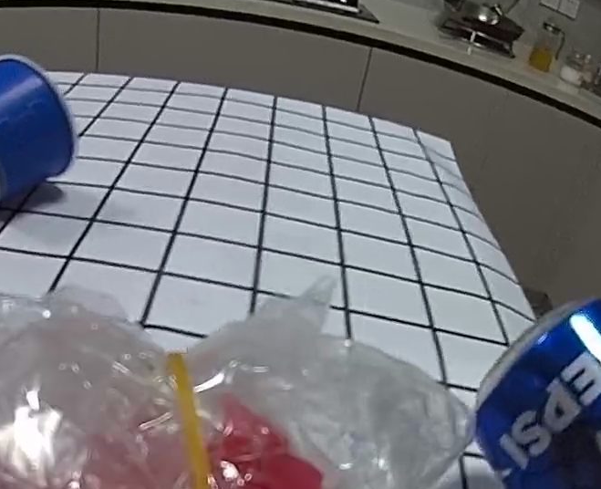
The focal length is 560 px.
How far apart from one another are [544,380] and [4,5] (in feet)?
5.859

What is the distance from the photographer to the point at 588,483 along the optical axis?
12.7 cm

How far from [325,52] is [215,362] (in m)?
1.556

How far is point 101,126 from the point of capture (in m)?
0.403

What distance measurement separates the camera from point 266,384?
10.1 cm

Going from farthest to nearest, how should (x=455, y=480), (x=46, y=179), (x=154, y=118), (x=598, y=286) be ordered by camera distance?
(x=598, y=286) → (x=154, y=118) → (x=46, y=179) → (x=455, y=480)

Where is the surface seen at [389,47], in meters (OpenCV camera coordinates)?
(0.277, -0.580, 1.557)

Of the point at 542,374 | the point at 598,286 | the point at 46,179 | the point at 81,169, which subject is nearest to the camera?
the point at 542,374

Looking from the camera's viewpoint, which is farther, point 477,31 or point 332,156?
point 477,31

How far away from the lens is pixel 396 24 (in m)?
1.638

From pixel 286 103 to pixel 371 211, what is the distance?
0.195 metres

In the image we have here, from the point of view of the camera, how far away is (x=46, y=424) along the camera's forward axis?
7.8 centimetres

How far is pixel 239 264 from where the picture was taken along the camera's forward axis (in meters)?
0.284

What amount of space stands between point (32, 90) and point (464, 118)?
1546 mm

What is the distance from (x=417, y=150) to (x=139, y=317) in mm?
341

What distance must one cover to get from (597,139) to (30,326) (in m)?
1.888

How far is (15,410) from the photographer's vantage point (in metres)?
0.078

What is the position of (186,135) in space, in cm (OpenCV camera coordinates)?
(-8.3, -8.4, 41.3)

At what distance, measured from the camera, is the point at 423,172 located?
0.455 meters

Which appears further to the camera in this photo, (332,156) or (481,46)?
(481,46)

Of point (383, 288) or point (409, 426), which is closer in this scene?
point (409, 426)

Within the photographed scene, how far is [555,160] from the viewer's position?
5.505 feet

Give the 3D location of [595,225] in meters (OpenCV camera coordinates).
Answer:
(0.989, -0.112, 1.681)
